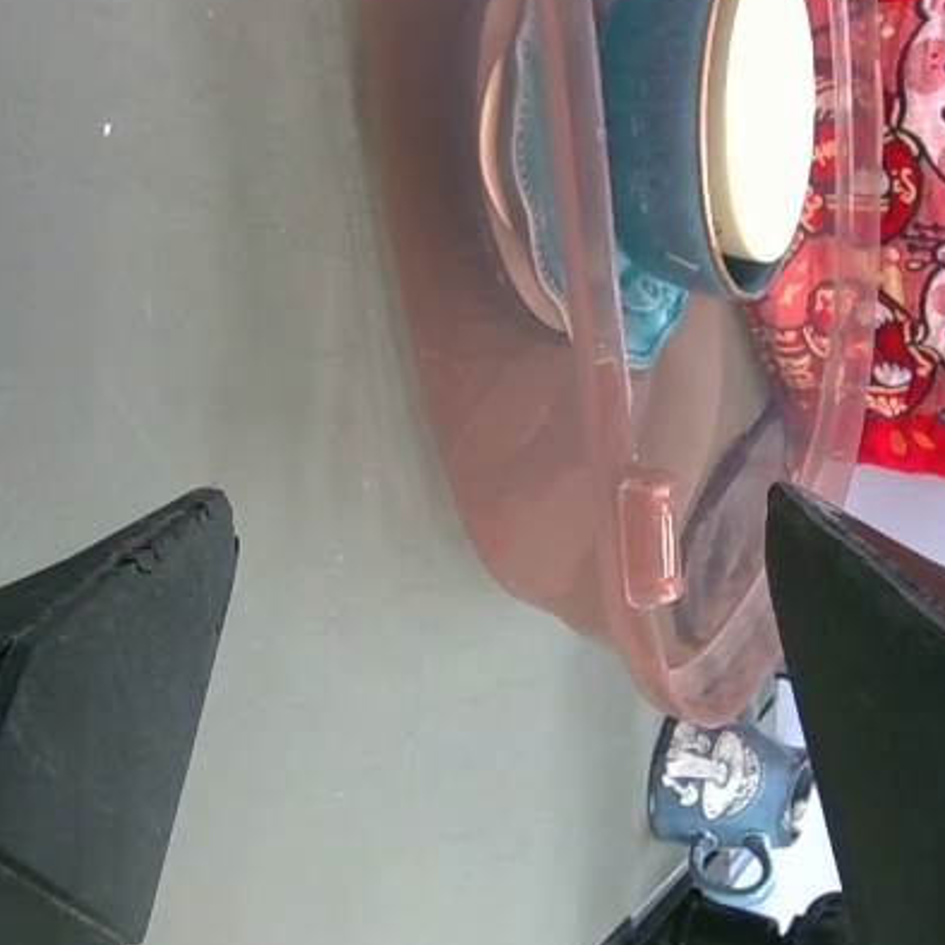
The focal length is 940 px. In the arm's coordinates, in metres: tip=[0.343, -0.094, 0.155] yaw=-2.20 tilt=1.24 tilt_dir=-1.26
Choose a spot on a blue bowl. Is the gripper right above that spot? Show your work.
Blue bowl: at (655, 37)
Spot straight below the gripper: (5, 471)
Gap right in the picture: about 0.178 m
Gap up in the picture: about 0.141 m
Picture right, in the arm's axes = (cos(yaw), sin(yaw)) = (cos(-2.20), sin(-2.20)) = (-0.589, -0.808)
Picture up, in the arm's axes = (-sin(yaw), cos(yaw)) = (0.808, -0.589)
Move = gap right * picture right + gap up * picture up = 0.178 * (-0.589, -0.808) + 0.141 * (0.808, -0.589) = (0.009, -0.227) m
Goal = tip + move = (0.343, -0.094) + (0.009, -0.227) = (0.352, -0.321) m
Distance to move = sqrt(0.009^2 + (-0.227)^2) = 0.227 m
Lined up (within 0.02 m)? 0.227 >= 0.02, so no
